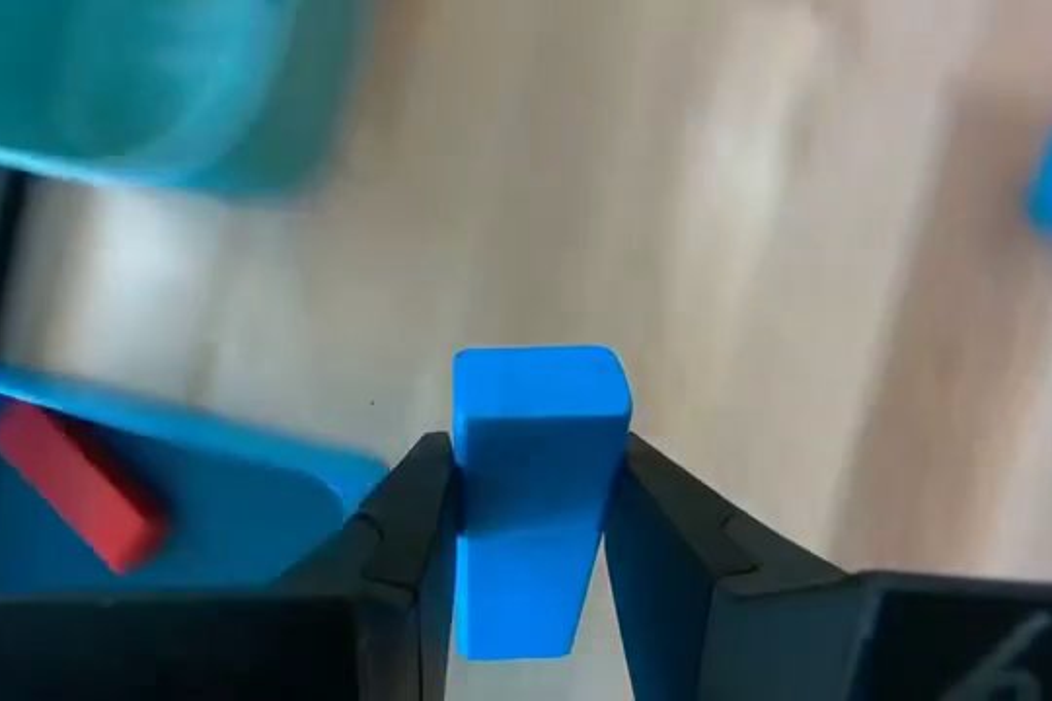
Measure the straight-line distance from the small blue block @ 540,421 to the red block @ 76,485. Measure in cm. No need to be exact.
22 cm.
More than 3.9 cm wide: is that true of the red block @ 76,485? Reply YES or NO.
NO.
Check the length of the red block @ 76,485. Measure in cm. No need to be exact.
8 cm.
